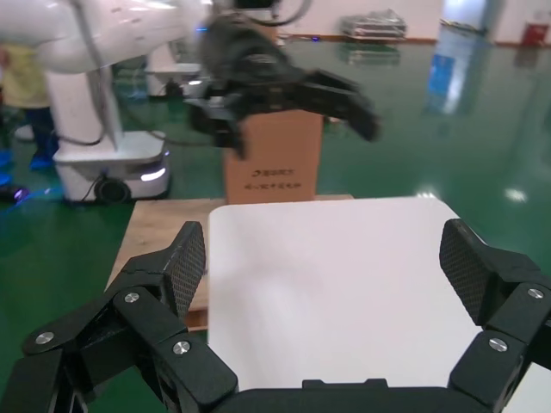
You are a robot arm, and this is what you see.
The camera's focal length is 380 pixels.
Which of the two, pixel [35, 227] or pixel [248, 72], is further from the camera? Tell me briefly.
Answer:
Pixel [35, 227] is more distant.
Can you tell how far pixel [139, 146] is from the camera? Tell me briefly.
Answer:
It's about 7.7 feet away.
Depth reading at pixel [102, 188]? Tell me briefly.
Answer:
The depth is 7.3 feet.
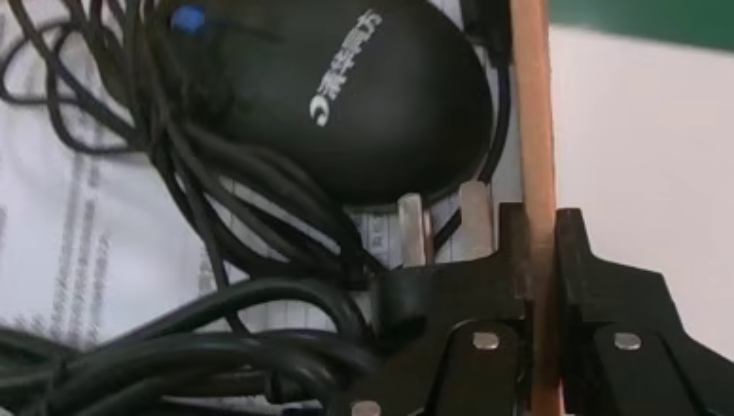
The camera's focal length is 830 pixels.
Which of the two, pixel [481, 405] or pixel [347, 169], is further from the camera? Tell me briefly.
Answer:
Pixel [347, 169] is more distant.
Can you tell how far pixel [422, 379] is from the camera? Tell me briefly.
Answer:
It's about 0.4 feet away.
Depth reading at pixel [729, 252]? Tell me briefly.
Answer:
The depth is 1.2 feet.
